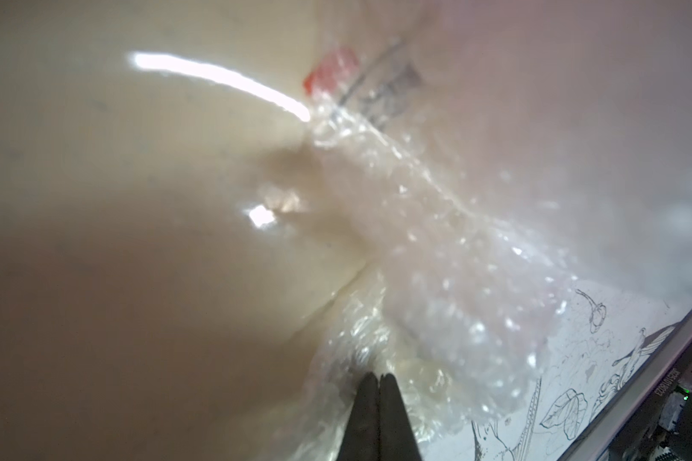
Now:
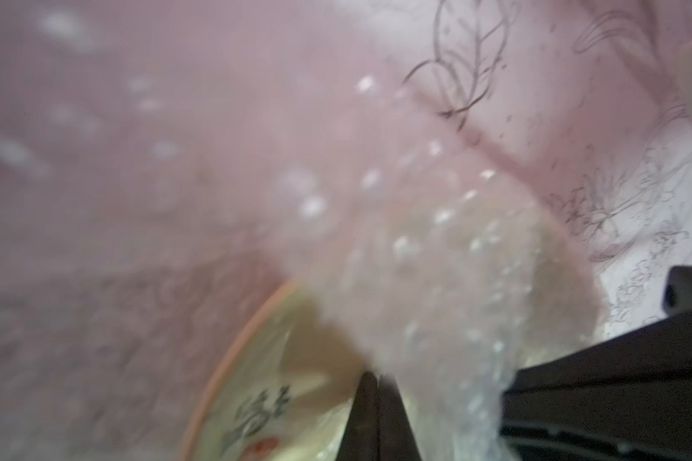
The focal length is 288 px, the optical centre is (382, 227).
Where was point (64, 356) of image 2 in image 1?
out of view
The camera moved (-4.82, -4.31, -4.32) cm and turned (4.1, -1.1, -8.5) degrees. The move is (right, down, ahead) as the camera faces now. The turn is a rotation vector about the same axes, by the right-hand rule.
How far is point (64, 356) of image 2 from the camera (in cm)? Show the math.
Same point in image 1: out of view, so can't triangulate
Depth ≈ 6.3 cm
